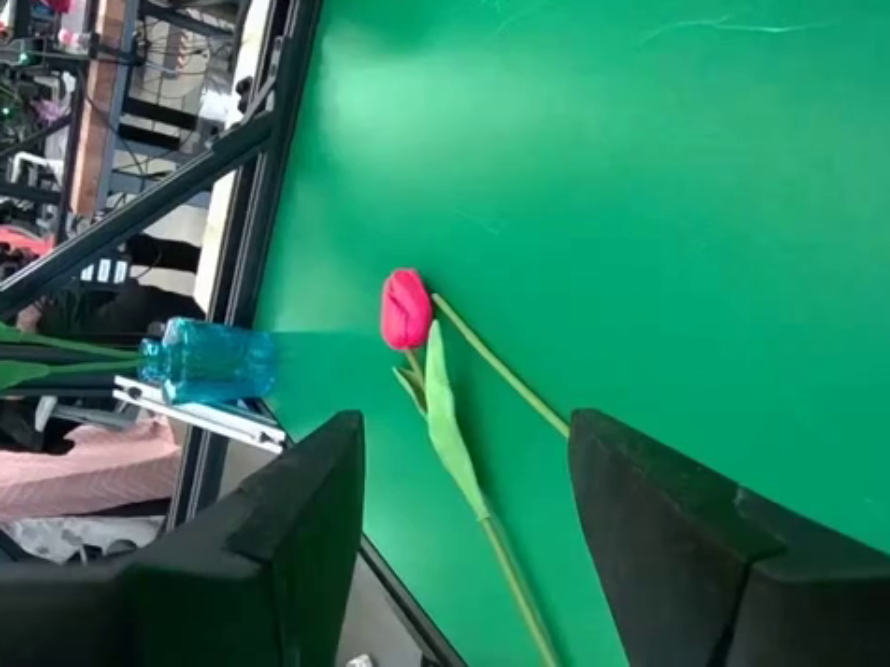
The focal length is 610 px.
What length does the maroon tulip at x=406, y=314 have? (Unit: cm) 4.4
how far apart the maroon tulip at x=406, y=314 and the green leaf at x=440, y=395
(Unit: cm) 5.0
